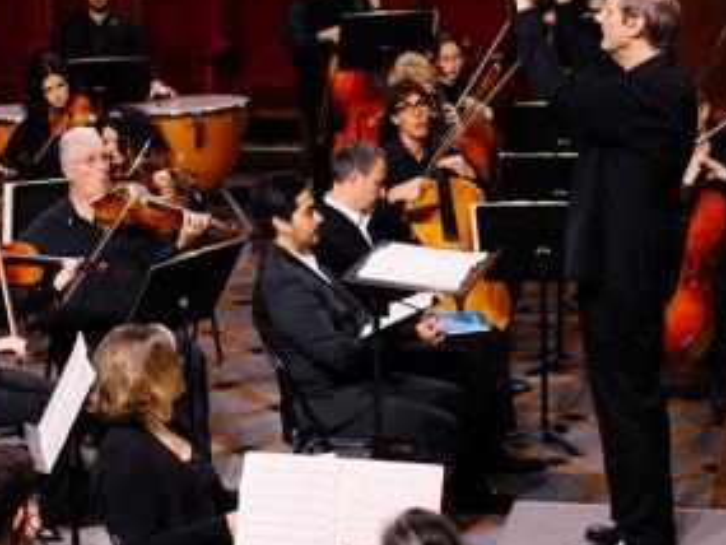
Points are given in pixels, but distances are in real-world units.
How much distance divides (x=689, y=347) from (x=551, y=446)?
2.09 ft

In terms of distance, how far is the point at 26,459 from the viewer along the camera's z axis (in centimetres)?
532

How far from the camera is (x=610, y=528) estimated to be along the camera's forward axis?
6.21 metres

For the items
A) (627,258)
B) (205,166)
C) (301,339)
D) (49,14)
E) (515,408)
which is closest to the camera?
(627,258)

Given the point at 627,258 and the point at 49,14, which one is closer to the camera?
the point at 627,258

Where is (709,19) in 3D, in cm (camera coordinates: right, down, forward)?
(186, -137, 1217)

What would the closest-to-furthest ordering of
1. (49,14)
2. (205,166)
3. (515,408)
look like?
(515,408)
(205,166)
(49,14)

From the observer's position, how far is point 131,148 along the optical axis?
32.8 ft

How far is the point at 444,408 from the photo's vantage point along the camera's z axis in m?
7.65

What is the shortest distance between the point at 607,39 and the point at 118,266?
2.97 meters

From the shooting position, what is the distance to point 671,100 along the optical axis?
5.66 m

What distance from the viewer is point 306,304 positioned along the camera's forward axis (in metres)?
7.38

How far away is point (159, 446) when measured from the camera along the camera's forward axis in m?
5.94

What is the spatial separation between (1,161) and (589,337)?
15.8 feet

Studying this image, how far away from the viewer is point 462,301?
8023 mm

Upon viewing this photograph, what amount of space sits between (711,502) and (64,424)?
101 inches

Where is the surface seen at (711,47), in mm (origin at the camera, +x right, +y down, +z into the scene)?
(1884, -1221, 12218)

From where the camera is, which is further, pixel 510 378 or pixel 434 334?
pixel 510 378

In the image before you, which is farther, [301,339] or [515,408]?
[515,408]

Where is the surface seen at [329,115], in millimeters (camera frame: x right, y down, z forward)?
(-162, -771, 11005)

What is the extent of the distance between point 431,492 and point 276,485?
0.40 metres

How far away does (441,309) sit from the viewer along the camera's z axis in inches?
322

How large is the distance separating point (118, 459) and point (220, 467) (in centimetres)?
237
